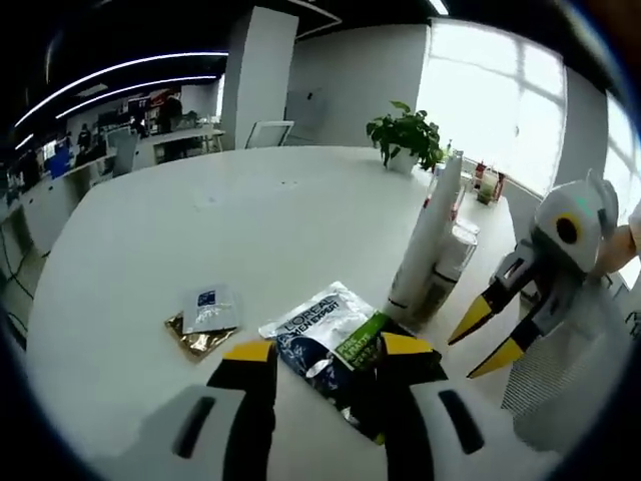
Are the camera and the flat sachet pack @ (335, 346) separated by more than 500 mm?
No
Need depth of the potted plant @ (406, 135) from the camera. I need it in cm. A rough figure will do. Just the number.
78
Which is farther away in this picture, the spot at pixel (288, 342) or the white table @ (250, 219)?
white table @ (250, 219)
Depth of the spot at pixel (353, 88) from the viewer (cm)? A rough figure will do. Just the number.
232
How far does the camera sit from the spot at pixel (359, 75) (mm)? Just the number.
2187
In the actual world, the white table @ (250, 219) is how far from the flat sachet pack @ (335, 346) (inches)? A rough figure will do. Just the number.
11
